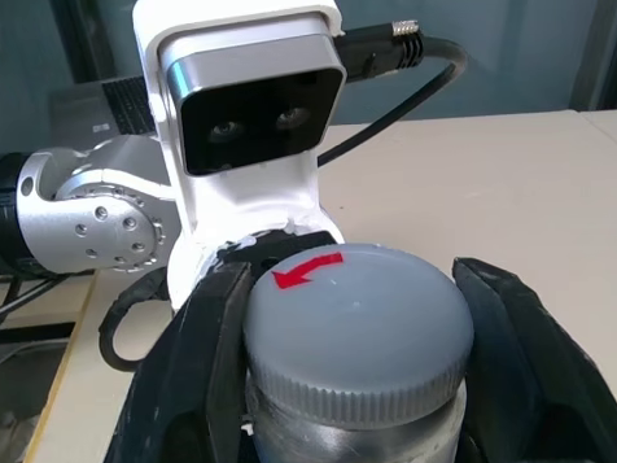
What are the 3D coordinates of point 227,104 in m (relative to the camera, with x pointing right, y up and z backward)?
(-0.022, 0.034, -0.138)

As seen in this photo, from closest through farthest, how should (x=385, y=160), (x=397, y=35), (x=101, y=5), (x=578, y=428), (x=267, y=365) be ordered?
(x=578, y=428)
(x=267, y=365)
(x=397, y=35)
(x=385, y=160)
(x=101, y=5)

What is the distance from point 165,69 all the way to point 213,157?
0.028 meters

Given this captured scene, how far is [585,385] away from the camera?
0.081 m

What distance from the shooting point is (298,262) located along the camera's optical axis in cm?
12.9

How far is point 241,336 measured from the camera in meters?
0.110

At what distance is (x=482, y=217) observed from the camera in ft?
1.698

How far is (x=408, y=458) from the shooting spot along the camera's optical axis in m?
0.105

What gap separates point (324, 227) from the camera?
0.191 metres

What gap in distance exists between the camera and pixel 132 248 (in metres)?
0.245

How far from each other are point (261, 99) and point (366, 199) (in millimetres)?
417

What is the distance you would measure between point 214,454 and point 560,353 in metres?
0.061

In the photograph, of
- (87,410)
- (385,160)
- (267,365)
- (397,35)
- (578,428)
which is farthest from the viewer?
(385,160)

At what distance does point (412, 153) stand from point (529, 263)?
0.786ft

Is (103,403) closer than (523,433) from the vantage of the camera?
No

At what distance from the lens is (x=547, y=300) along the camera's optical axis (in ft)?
1.354

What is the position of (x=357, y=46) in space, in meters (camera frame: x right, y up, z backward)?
(0.014, 0.055, -0.154)

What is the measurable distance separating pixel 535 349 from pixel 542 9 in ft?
4.603

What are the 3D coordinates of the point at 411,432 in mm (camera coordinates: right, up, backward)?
(21, -42, -104)

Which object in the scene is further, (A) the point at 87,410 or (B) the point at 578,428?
(A) the point at 87,410

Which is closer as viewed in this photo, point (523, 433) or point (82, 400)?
point (523, 433)

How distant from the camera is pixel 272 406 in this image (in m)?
0.108
